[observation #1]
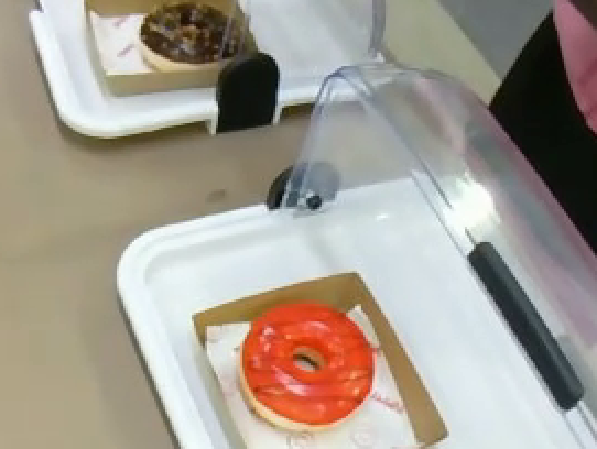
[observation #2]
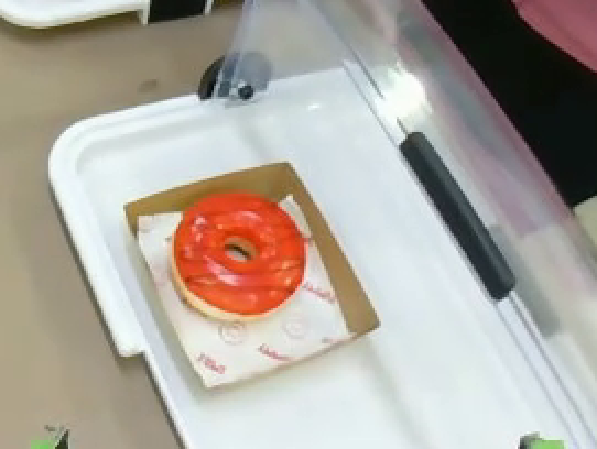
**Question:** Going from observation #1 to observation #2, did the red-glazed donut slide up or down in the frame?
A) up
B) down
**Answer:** A) up

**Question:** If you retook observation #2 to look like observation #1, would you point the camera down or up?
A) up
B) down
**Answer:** A) up

